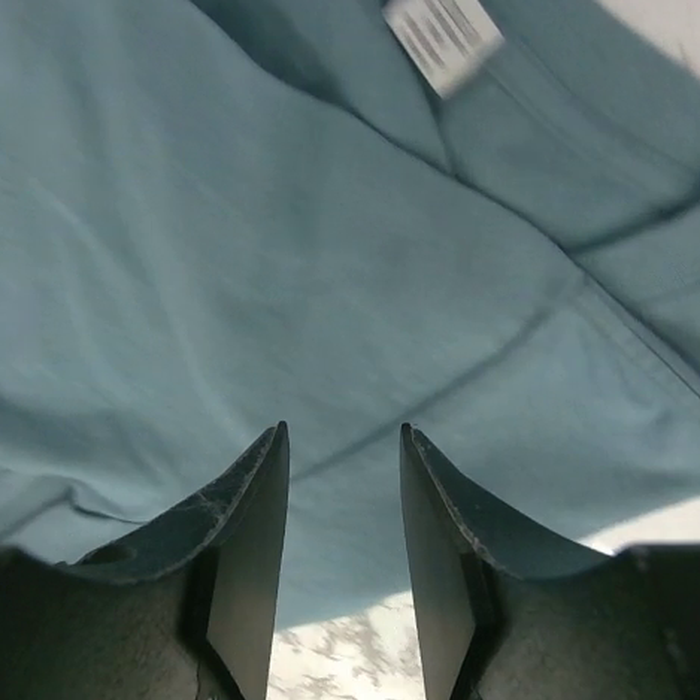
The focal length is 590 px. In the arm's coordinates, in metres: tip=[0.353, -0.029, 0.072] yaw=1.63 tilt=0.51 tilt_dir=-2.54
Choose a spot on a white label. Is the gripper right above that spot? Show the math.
White label: pixel (450, 36)
Spot straight below the gripper: (391, 349)
Gap right in the image: about 0.017 m
Gap up in the image: about 0.094 m
Image right, in the arm's axes = (cos(yaw), sin(yaw)) = (cos(1.63), sin(1.63)) = (-0.059, 0.998)
Image up, in the arm's axes = (-sin(yaw), cos(yaw)) = (-0.998, -0.059)
Move = gap right * image right + gap up * image up = 0.017 * (-0.059, 0.998) + 0.094 * (-0.998, -0.059) = (-0.095, 0.011) m
Target = tip + move = (0.353, -0.029) + (-0.095, 0.011) = (0.258, -0.018) m
Length of the move = sqrt((-0.095)^2 + 0.011^2) = 0.096 m
Lined up (within 0.02 m)? 0.096 >= 0.02, so no
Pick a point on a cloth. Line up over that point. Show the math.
Cloth: pixel (178, 227)
Spot straight below the gripper: (391, 349)
Gap right in the image: about -0.075 m
Gap up in the image: about 0.038 m
Image right, in the arm's axes = (cos(yaw), sin(yaw)) = (cos(1.63), sin(1.63)) = (-0.059, 0.998)
Image up, in the arm's axes = (-sin(yaw), cos(yaw)) = (-0.998, -0.059)
Move = gap right * image right + gap up * image up = -0.075 * (-0.059, 0.998) + 0.038 * (-0.998, -0.059) = (-0.033, -0.077) m
Target = tip + move = (0.353, -0.029) + (-0.033, -0.077) = (0.320, -0.106) m
Length of the move = sqrt((-0.033)^2 + (-0.077)^2) = 0.084 m
Lined up already (within 0.02 m)? 0.084 >= 0.02, so no
